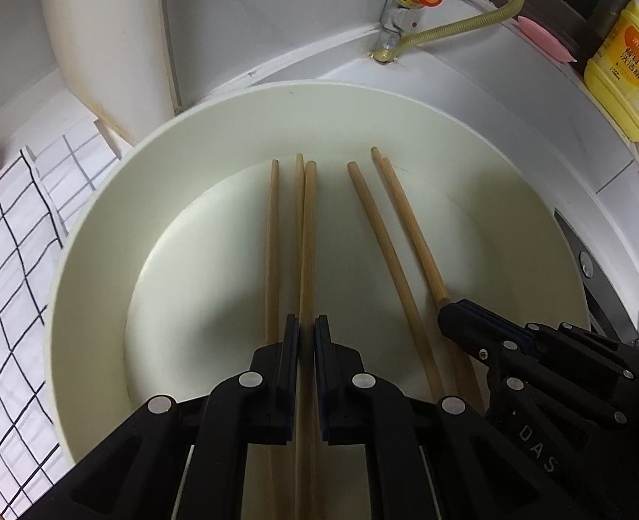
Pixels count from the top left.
how far point [359, 414] from point [549, 297]
1) 7 inches 2) 57 inches 3) 28 inches 4) 14 inches
Answer: 1) 7 inches
What's the z-distance of point [549, 257] from the camera?
1) 6 inches 2) 9 inches 3) 4 inches 4) 13 inches
Answer: 1) 6 inches
What distance is point [353, 412] from the camera at? Answer in inches. No need to be exact.
Answer: 3 inches
